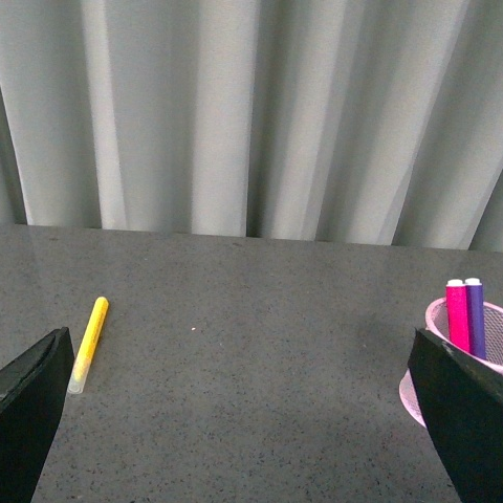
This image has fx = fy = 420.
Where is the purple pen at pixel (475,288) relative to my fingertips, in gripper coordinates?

238 millimeters right; 139 millimeters down; 228 millimeters forward

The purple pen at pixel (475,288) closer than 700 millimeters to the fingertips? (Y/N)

Y

